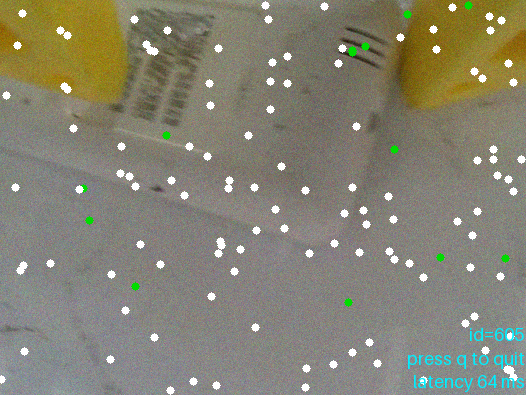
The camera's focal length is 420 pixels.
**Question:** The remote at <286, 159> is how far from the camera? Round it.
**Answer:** Roughly 8 centimetres from the viewpoint.

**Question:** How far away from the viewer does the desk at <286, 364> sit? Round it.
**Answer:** The depth is 9 centimetres.

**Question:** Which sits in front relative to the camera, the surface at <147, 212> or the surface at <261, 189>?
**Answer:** Looks like the surface at <261, 189>.

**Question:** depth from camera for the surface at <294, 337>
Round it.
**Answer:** Somewhere near 9 centimetres.

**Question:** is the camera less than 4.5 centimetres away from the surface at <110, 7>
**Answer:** No.

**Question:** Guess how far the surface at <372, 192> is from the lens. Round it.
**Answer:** Estimated at 9 centimetres.

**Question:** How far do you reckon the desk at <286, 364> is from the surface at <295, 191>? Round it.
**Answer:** I get 4 centimetres.

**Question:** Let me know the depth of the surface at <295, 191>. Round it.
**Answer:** The camera is 8 centimetres from the surface at <295, 191>.

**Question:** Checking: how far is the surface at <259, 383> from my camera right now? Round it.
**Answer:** Somewhere near 9 centimetres.

